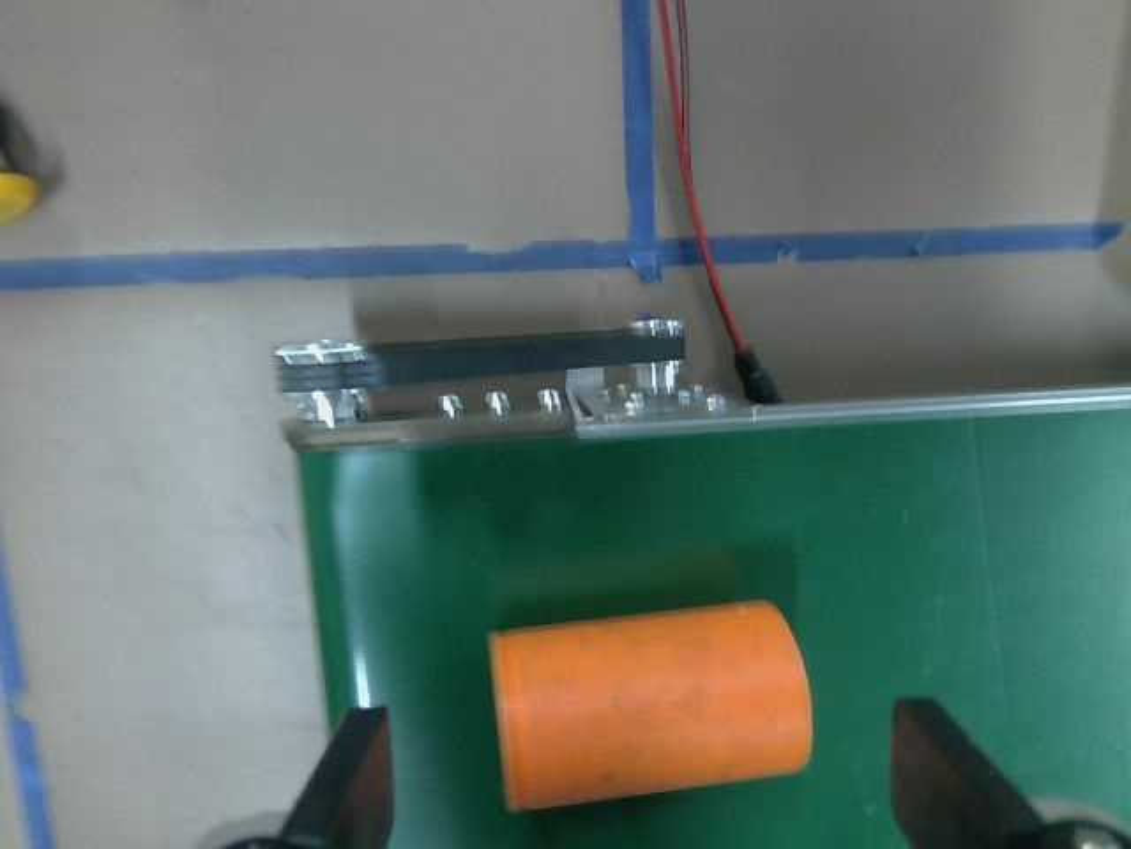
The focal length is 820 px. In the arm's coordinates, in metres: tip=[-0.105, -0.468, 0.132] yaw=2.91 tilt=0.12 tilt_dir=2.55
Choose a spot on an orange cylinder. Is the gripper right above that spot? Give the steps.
Orange cylinder: pixel (630, 706)
Going straight down, the gripper lands at: (583, 582)
Error right in the picture ≈ 0.008 m
Error up in the picture ≈ -0.025 m
Picture right, in the arm's axes = (cos(yaw), sin(yaw)) = (cos(2.91), sin(2.91)) = (-0.973, 0.230)
Picture up, in the arm's axes = (-sin(yaw), cos(yaw)) = (-0.230, -0.973)
Move = error right * picture right + error up * picture up = 0.008 * (-0.973, 0.230) + (-0.025) * (-0.230, -0.973) = (-0.002, 0.026) m
Target = tip + move = (-0.105, -0.468) + (-0.002, 0.026) = (-0.107, -0.442) m
Length of the move = sqrt((-0.002)^2 + 0.026^2) = 0.026 m
Lined up (within 0.02 m)? 0.026 >= 0.02, so no
